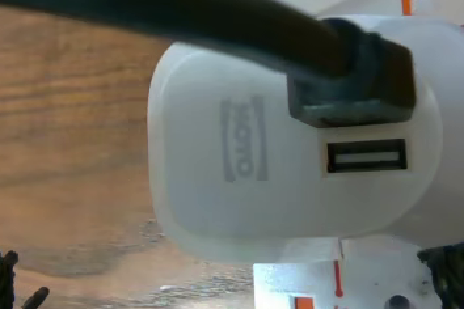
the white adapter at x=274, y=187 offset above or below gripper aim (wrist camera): up 2.8 centimetres
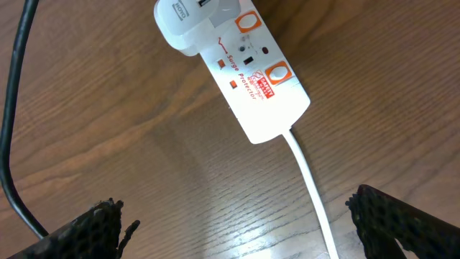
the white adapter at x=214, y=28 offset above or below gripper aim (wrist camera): up 6.7 centimetres
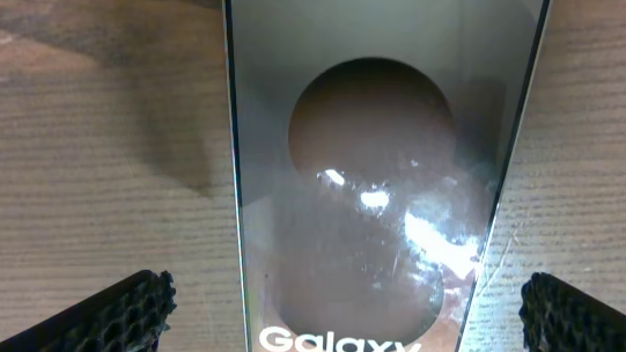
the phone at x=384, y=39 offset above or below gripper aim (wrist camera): up 5.8 centimetres
